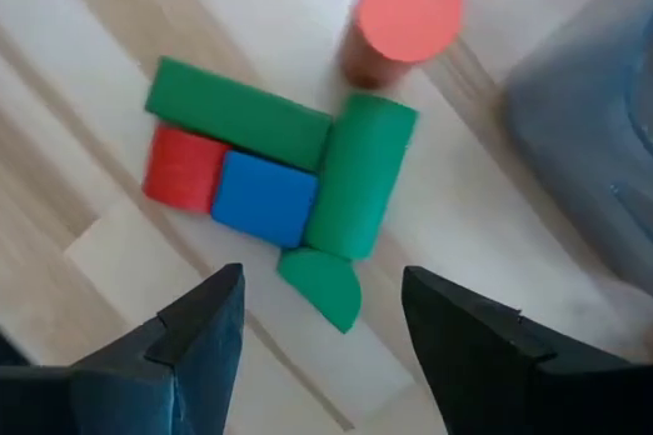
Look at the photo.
> Give your best guess for how wide the red round block at (187, 155) is. (in mm) No need to be exact.
29
> What would a ruler say the green block at (217, 108) is, lengthwise? (in mm) No need to be exact.
72
> Hey, how wide's the green block at (217, 108)? (in mm) No need to be exact.
24
> Estimate how far from the lens the green block at (217, 108) is. (in mm) No need to be exact.
163
